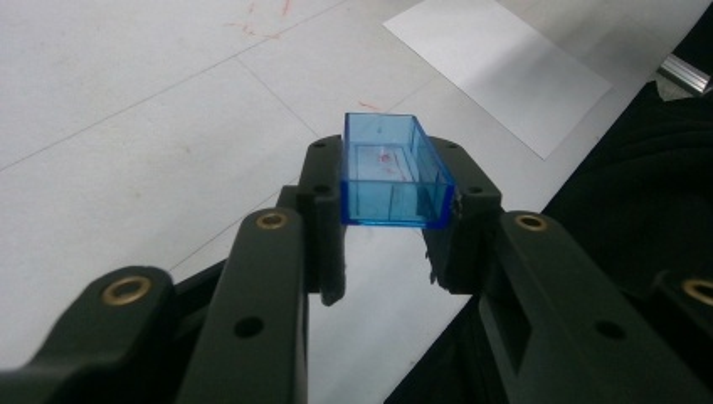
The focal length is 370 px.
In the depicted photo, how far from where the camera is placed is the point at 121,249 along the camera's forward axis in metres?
0.167

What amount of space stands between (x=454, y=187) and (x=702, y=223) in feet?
0.727

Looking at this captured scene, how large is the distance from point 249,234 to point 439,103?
0.641 ft

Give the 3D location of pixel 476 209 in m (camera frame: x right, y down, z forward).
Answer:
(0.028, 0.002, 0.085)

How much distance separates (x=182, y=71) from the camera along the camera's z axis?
0.713ft

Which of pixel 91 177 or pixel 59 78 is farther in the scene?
pixel 59 78

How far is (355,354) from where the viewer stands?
0.164 metres

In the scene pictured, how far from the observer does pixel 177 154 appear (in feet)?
0.633

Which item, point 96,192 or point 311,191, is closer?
point 311,191

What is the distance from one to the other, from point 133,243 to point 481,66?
24.5cm

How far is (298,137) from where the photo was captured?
21.0 cm

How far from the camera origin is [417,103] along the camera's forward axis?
0.777 feet

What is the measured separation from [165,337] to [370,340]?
0.121 m

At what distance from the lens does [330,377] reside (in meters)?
0.158

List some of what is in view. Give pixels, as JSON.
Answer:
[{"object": "clear blue cap", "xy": [392, 172]}]

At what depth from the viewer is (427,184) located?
3.47 inches

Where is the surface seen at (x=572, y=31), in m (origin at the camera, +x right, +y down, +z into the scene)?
(0.178, -0.141, 0.299)

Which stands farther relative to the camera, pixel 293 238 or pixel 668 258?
pixel 668 258
